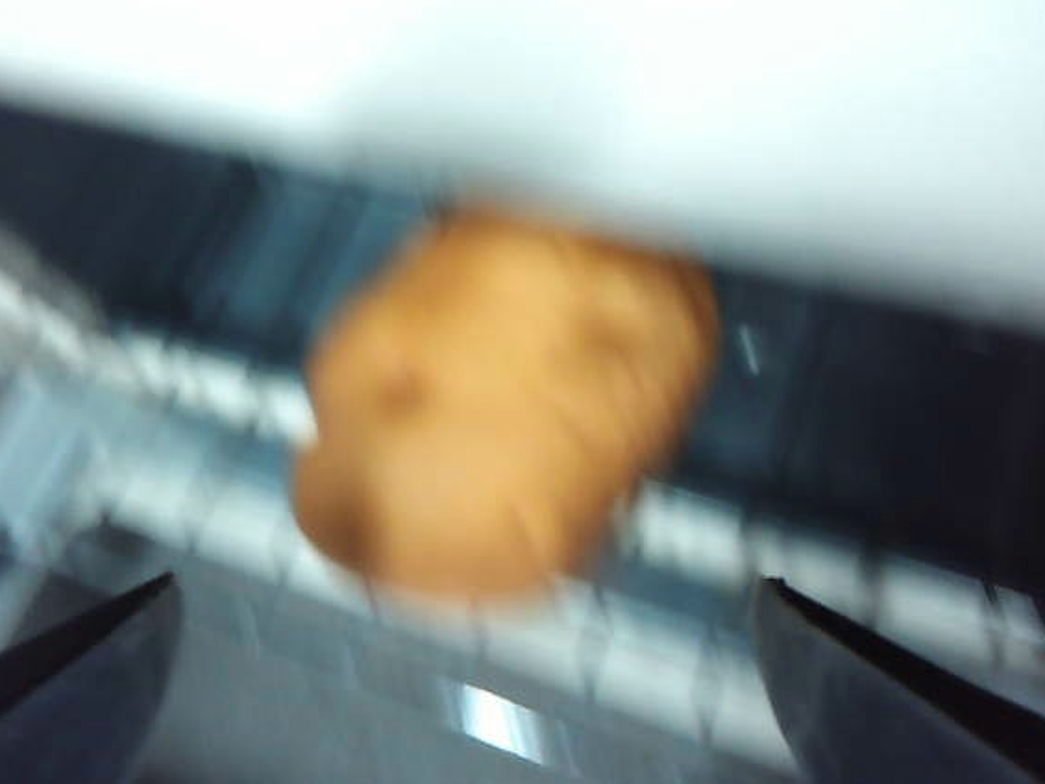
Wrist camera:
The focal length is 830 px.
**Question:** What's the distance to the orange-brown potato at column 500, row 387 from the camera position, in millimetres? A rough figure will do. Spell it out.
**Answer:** One hundred twenty-four millimetres.

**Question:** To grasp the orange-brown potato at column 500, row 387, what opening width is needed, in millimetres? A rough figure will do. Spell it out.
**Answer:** Sixty-four millimetres.

